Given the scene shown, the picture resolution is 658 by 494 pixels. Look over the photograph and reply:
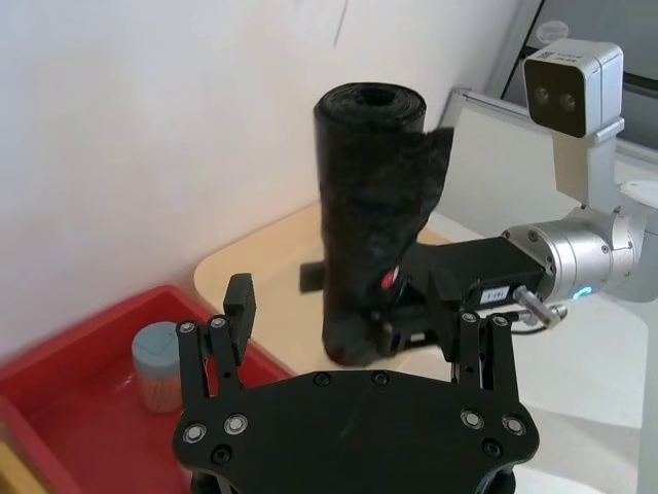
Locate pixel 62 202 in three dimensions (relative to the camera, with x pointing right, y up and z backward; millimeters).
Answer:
(-210, 36, -316)

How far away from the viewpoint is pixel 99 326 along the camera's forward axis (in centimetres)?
38.9

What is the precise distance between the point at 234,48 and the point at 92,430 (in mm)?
380

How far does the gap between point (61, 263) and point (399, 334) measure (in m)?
0.298

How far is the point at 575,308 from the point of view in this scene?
718 millimetres

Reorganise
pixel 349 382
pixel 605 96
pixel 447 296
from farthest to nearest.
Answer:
1. pixel 605 96
2. pixel 447 296
3. pixel 349 382

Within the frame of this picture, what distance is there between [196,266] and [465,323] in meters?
0.402

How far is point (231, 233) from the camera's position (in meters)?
0.521

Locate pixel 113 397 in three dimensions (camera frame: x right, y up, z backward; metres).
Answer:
(-0.213, -0.149, -0.399)

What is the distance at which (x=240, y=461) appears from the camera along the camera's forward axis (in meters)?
0.104

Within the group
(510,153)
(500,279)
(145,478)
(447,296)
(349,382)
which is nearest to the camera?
(349,382)

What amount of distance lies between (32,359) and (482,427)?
0.384 metres

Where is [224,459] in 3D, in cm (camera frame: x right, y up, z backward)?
(-2.7, -5.6, -10.6)

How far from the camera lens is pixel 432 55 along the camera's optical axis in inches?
27.22

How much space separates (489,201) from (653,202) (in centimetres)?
64.5

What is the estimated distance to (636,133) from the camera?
859mm

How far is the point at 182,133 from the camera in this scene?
0.382 m

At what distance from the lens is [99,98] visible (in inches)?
11.96

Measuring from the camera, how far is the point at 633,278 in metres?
0.274

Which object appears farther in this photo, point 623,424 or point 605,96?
point 623,424

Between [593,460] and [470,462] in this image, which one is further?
[593,460]

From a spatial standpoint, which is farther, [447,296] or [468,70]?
[468,70]

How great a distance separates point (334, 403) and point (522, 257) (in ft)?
0.634
